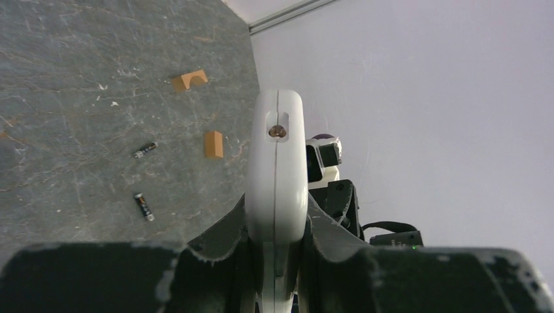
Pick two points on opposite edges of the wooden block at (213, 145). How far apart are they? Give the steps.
True size ≈ 5.2 cm
Edges: (213, 131), (213, 158)
Size in the image = 158 - 131 = 27 px
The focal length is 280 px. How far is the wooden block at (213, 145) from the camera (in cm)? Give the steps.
Depth = focal length · true size / size in the image = 280 · 5.2 / 27 = 53.9 cm
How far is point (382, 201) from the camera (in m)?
0.779
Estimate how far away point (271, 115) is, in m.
0.094
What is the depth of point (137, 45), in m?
0.436
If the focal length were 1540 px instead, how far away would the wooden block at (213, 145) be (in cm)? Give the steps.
Depth = focal length · true size / size in the image = 1540 · 5.2 / 27 = 296.6 cm
